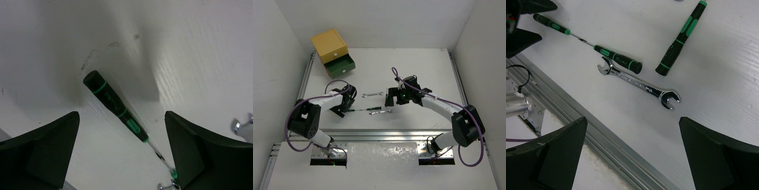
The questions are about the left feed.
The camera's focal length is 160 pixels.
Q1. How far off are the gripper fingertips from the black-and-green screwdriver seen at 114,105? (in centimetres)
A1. roughly 1.1 cm

